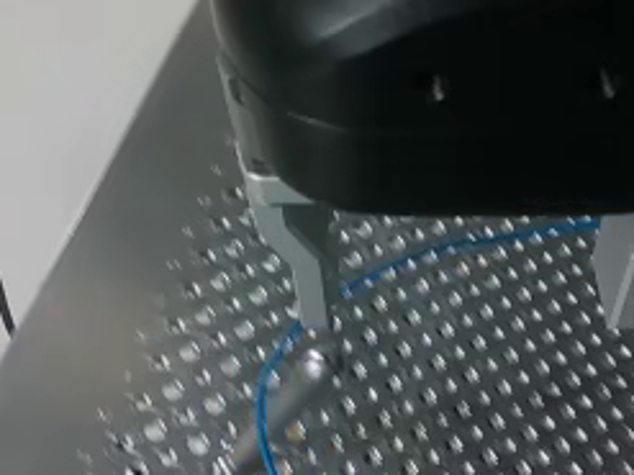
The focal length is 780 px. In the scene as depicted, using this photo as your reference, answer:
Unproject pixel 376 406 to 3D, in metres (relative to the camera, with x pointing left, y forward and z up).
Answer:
(-0.029, 0.388, -0.085)

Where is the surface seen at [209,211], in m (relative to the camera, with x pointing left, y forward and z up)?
(0.055, 0.411, 0.013)

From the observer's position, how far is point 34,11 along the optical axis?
1.466 ft

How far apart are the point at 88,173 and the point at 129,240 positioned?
4.3 cm

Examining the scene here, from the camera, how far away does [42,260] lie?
15.02 inches

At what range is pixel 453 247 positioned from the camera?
42.8 cm

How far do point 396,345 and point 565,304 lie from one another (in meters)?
0.112

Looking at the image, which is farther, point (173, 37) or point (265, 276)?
point (173, 37)

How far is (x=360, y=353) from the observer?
398 millimetres

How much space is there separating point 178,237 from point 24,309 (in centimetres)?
7.7

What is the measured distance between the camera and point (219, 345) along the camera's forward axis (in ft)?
1.255

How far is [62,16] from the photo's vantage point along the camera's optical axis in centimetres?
45.0

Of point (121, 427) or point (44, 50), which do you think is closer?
point (121, 427)

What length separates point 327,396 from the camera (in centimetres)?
38.5

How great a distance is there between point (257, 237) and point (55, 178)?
0.331 feet

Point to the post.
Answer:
(288, 388)

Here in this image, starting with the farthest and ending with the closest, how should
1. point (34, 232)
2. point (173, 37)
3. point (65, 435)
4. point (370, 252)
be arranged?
point (173, 37)
point (370, 252)
point (34, 232)
point (65, 435)

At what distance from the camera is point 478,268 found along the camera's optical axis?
17.21 inches
